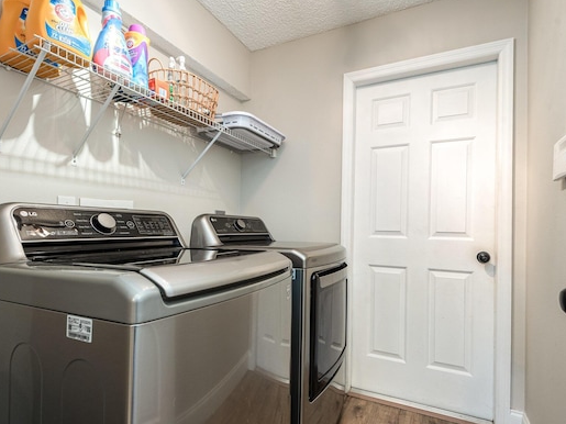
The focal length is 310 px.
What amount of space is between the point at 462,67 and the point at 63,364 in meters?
2.29

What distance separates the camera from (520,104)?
5.53ft

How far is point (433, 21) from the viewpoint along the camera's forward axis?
191 cm

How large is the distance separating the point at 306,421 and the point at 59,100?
163 cm

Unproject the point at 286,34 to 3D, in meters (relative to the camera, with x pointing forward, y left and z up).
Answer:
(2.24, -0.02, 1.25)

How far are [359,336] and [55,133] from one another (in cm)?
196

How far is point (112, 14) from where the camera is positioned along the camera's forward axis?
1161 mm

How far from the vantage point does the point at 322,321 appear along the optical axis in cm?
140

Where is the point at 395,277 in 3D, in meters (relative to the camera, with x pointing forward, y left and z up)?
(1.97, -0.71, -0.42)

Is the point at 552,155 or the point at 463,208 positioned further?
the point at 463,208

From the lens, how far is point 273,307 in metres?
1.00

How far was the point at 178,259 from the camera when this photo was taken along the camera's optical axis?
0.91 m

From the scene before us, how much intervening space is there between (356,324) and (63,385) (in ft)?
5.72

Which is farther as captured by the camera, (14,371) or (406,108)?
(406,108)

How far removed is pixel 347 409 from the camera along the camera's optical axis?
184 centimetres

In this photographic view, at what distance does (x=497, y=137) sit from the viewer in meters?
1.76

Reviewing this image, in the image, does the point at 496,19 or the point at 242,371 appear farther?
the point at 496,19

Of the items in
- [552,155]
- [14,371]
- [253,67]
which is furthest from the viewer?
[253,67]

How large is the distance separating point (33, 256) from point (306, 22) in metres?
2.05

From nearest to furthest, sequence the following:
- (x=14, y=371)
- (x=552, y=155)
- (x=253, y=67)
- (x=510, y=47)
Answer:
(x=14, y=371) < (x=552, y=155) < (x=510, y=47) < (x=253, y=67)

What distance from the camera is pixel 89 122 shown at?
134 centimetres

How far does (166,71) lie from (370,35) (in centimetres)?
134

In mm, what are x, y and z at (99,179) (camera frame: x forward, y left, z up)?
(1388, 814, 142)
